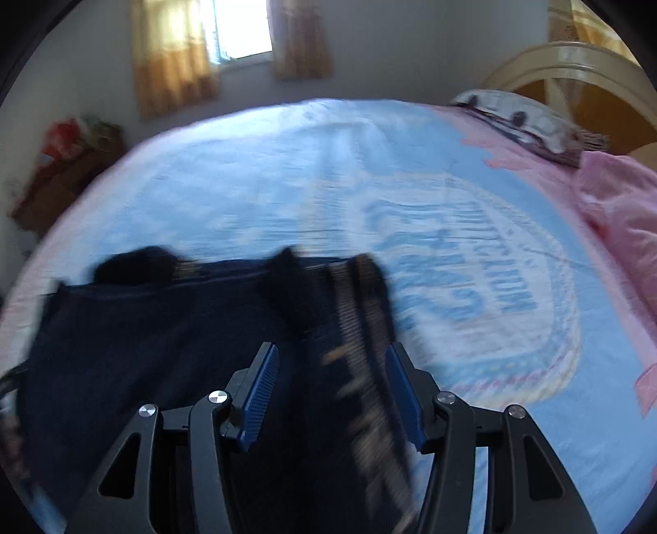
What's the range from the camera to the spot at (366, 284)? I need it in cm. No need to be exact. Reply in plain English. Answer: 17 cm, roughly.
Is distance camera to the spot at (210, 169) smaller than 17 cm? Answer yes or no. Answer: no
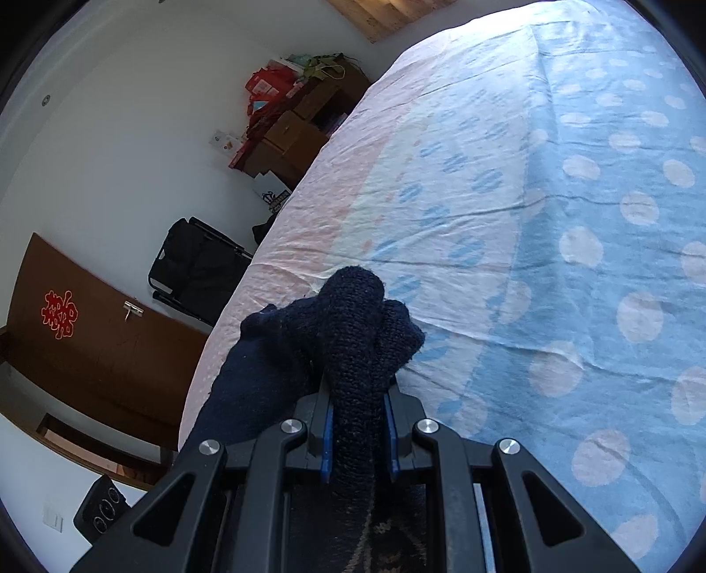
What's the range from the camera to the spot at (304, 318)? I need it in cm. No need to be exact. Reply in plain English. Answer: 12 cm, roughly.
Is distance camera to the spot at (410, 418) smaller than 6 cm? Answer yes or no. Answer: no
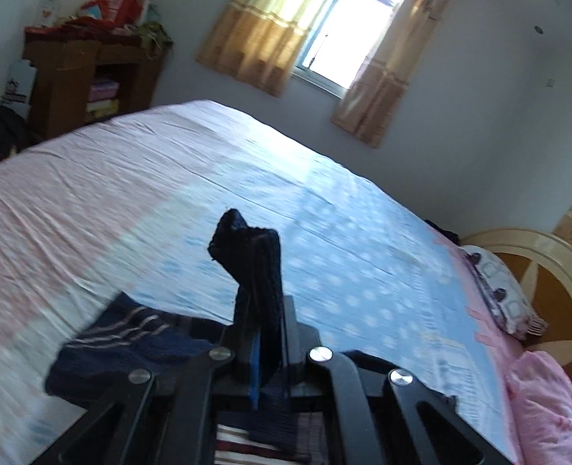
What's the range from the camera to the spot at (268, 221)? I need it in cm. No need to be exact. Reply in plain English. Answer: 56 cm, roughly.
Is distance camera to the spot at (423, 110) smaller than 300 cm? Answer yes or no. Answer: yes
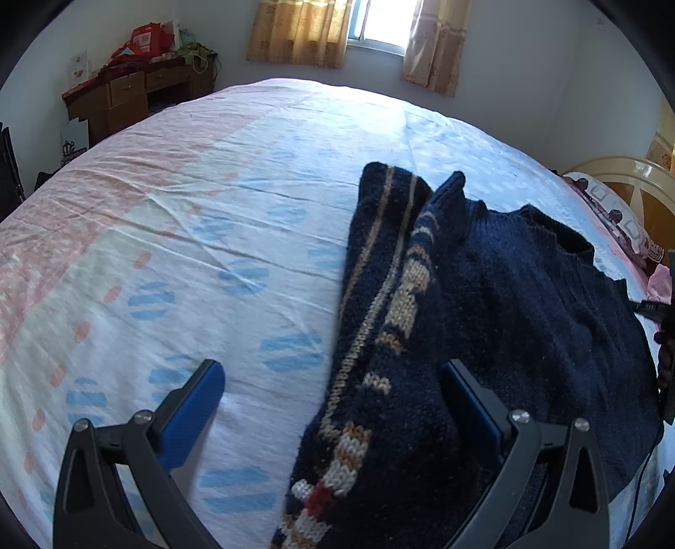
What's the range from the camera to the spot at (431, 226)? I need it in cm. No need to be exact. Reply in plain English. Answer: 14 cm, roughly.
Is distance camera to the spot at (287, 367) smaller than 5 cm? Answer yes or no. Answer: no
